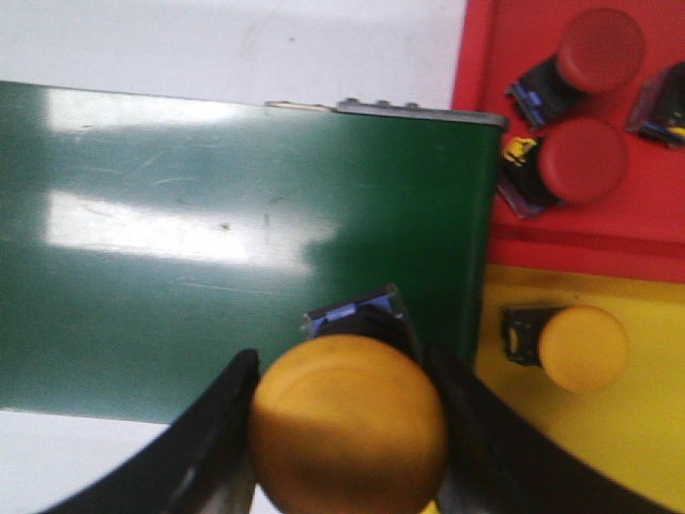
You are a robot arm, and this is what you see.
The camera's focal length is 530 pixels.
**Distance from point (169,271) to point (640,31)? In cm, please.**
24 centimetres

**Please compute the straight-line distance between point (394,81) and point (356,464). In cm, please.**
27 centimetres

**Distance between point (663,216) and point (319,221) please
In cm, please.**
21 centimetres

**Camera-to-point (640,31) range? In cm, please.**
24 centimetres

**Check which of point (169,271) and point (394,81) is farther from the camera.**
point (394,81)

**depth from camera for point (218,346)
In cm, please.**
24 centimetres

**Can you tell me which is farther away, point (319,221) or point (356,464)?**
point (319,221)

